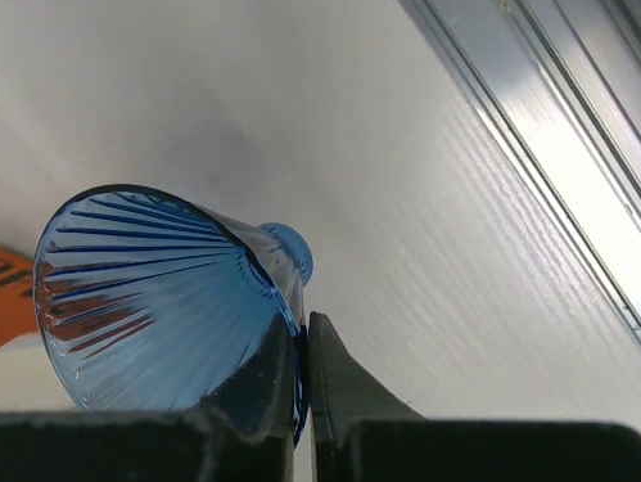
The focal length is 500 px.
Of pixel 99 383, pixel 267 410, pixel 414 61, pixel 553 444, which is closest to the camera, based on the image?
pixel 553 444

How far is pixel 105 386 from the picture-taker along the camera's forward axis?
0.565 feet

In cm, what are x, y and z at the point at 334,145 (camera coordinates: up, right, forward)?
(4.3, 0.6, 23.3)

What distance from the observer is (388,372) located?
10.11 inches

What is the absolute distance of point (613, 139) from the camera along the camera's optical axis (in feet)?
0.702

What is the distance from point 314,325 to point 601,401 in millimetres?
185

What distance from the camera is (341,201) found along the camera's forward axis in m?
0.238

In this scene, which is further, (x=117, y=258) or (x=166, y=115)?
(x=166, y=115)

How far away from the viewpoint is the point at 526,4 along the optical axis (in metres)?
0.209

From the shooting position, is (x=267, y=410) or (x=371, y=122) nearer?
(x=267, y=410)

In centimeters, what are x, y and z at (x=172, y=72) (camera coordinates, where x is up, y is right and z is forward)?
(7.9, -7.0, 23.9)

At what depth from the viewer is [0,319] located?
0.756 ft

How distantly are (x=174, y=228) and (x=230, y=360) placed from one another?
55 millimetres

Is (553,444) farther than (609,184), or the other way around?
(609,184)

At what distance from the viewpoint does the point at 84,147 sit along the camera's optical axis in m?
0.258

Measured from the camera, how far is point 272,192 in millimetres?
244

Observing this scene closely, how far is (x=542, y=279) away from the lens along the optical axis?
0.754 ft

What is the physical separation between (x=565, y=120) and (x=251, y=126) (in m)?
0.138

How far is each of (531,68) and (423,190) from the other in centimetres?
6.6

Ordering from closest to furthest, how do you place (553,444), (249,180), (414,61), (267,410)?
(553,444) → (267,410) → (414,61) → (249,180)

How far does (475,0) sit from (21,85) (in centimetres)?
22.3

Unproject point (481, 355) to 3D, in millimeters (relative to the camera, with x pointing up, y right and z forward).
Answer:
(-56, 78, 244)

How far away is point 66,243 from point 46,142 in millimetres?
132
